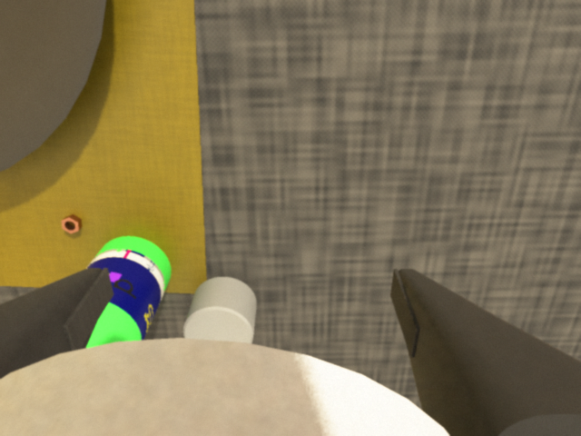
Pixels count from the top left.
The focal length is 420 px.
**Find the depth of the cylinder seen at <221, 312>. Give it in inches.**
10 inches.

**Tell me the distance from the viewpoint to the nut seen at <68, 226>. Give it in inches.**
10 inches.

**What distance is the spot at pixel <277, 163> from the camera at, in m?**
0.24 meters.

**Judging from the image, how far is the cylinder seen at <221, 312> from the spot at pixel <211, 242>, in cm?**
4 centimeters.

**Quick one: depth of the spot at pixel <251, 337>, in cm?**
26 centimeters.

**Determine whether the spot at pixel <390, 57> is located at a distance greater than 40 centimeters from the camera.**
No.

